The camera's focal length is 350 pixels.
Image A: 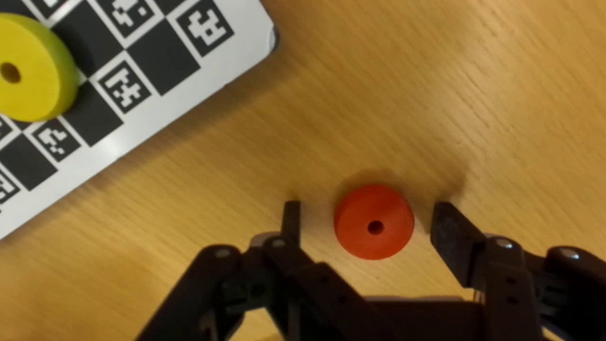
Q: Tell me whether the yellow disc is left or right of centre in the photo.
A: left
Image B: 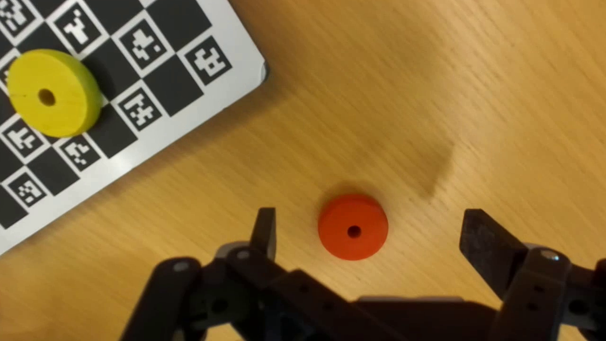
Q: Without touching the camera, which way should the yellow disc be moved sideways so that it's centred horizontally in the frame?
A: right
